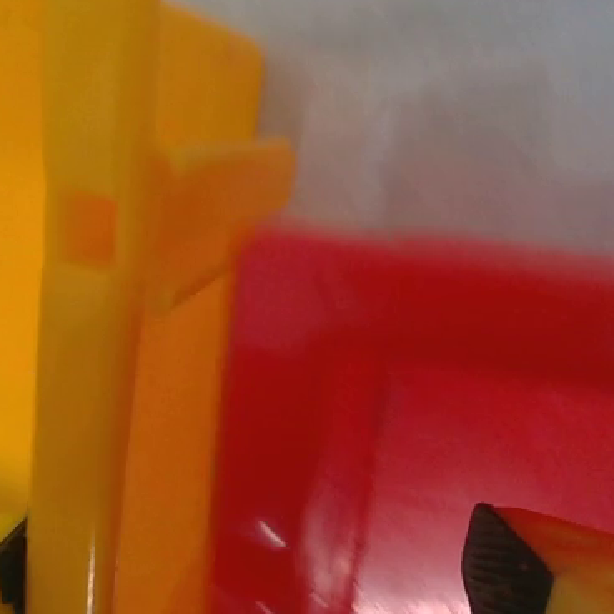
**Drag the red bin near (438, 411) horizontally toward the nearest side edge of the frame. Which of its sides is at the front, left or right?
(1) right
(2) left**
1

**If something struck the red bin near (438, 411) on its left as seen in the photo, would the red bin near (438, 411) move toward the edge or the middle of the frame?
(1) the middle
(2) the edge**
2

